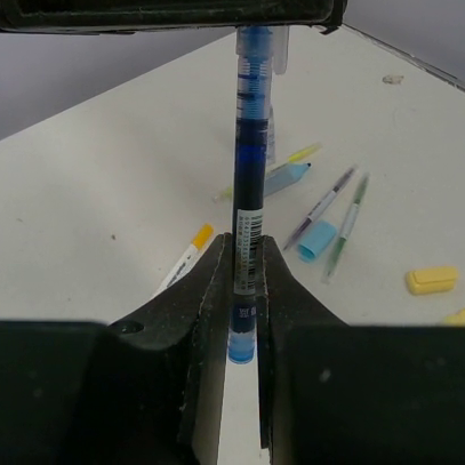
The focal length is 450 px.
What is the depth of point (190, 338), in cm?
7.4
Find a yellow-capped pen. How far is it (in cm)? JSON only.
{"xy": [190, 249], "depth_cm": 47.1}
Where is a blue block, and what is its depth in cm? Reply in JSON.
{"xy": [317, 240], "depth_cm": 45.7}
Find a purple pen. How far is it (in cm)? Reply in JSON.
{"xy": [321, 209], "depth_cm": 49.5}
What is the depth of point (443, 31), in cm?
64.6
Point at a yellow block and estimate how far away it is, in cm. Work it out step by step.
Pixel: (432, 279)
Edge pixels: (406, 284), (457, 277)
Span in the image = √((457 − 406)² + (284 − 277)²) = 51 px
Actual span ≈ 4.7 cm
Distance = focal length × actual span ÷ span in the image = 450 × 4.7 ÷ 51 = 41.5 cm
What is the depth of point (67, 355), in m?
0.04
